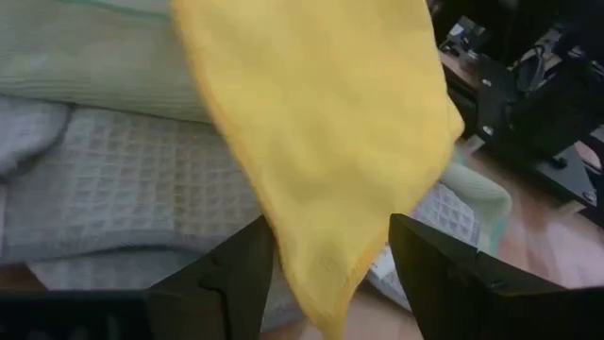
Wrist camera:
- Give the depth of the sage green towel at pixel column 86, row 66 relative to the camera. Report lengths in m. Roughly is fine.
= 0.13
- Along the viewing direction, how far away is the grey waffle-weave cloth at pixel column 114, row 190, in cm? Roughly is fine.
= 11
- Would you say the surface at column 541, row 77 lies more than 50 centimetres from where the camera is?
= no
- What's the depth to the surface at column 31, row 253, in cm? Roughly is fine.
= 10
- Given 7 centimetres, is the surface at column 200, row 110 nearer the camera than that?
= no
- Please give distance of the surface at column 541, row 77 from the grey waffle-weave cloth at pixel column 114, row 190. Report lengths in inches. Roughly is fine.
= 18
